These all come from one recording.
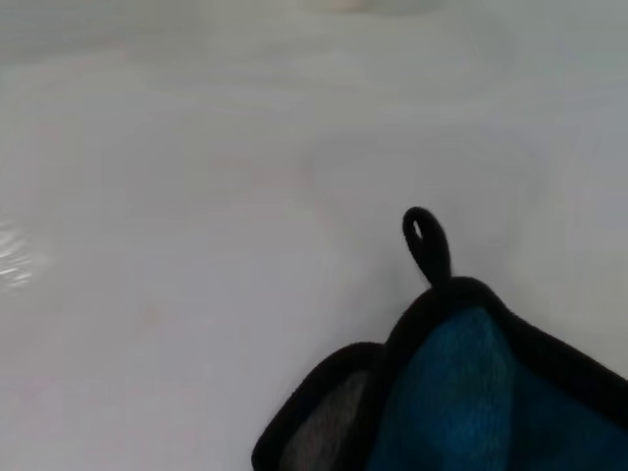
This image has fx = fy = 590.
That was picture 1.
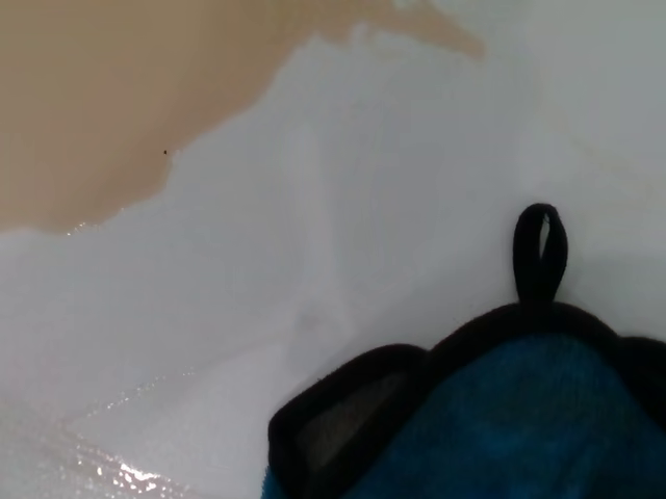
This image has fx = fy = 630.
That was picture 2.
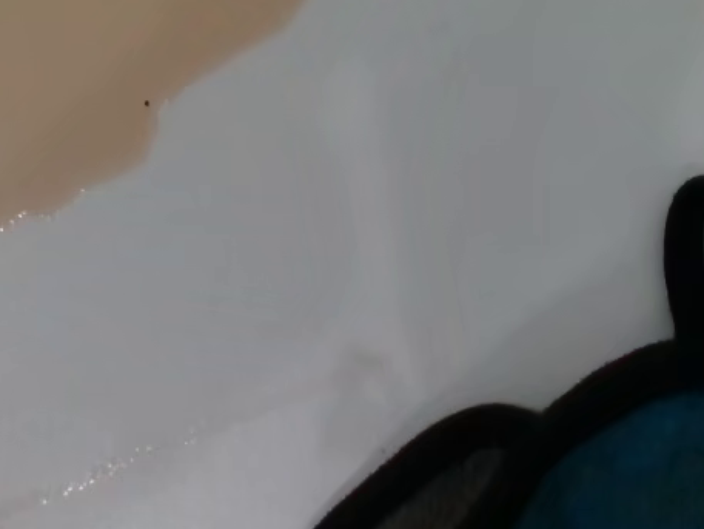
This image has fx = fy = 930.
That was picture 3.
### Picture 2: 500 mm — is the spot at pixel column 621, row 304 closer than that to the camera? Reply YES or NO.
YES.

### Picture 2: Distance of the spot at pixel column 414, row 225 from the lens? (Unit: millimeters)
It's about 219 mm away.

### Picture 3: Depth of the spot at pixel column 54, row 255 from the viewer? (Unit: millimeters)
Around 209 mm.

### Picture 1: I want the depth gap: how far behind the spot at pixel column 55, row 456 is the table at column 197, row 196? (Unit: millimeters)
48 mm, approximately.

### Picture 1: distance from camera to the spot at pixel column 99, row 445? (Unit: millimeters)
183 mm.

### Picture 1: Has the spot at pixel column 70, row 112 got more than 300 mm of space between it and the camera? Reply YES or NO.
NO.

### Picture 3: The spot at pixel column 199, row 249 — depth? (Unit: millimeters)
Depth: 207 mm.

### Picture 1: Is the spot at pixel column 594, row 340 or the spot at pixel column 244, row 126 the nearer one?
The spot at pixel column 594, row 340.

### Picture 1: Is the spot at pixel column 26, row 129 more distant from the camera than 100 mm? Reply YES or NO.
YES.

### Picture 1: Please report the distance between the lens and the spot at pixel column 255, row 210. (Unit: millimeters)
227 mm, roughly.

